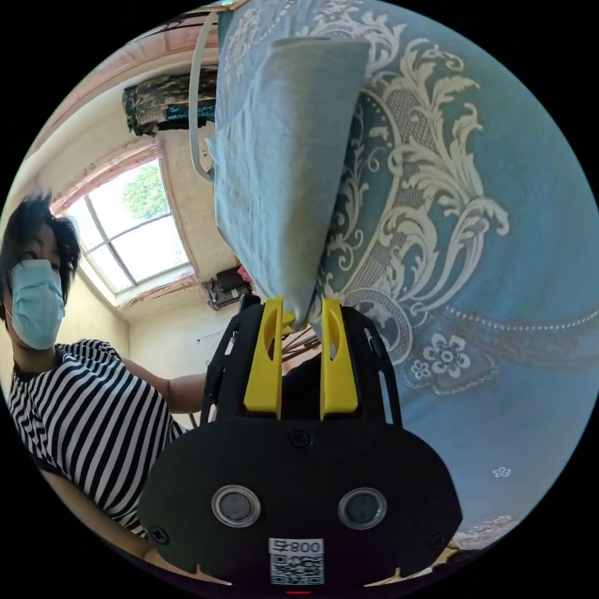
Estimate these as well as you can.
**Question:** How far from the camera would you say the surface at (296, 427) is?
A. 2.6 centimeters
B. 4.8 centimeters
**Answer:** B. 4.8 centimeters

